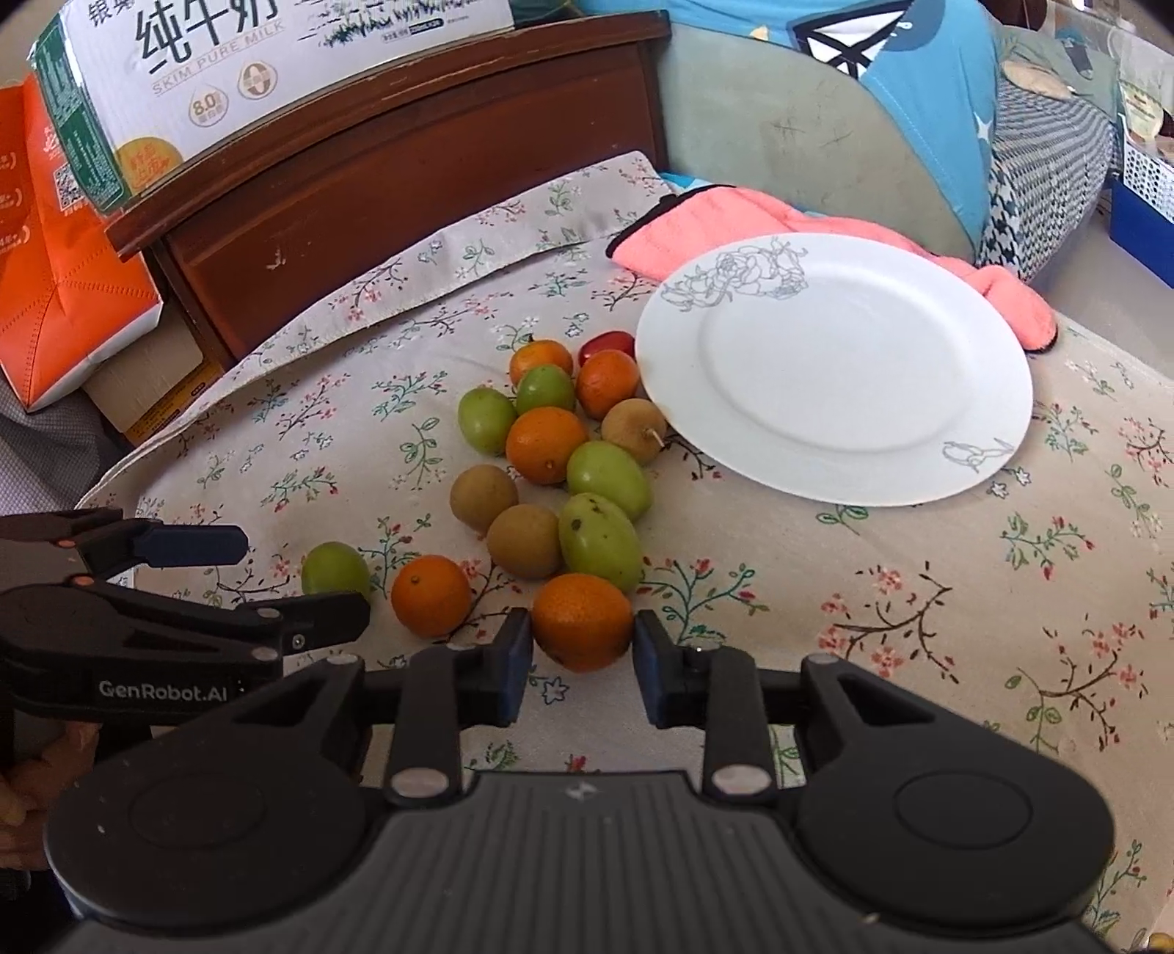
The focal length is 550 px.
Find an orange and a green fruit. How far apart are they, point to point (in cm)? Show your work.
Orange: at (580, 617), depth: about 13.3 cm
Green fruit: at (596, 538), depth: about 17.9 cm
Difference across the image: about 1.7 cm
Depth difference = 17.9 - 13.3 = 4.6 cm
Total distance = sqrt(difference across the image^2 + depth difference^2) = sqrt(1.7^2 + 4.6^2) = 4.9 cm
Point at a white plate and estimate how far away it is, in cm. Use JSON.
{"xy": [837, 369], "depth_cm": 23.8}
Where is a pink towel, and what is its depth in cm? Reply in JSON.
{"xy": [695, 223], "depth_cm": 32.6}
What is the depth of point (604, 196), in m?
0.417
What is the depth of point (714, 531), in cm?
20.3
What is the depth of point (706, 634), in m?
0.178
